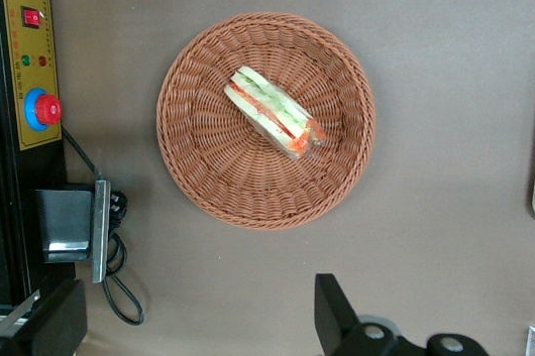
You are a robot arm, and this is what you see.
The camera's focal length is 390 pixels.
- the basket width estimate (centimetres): 29.0
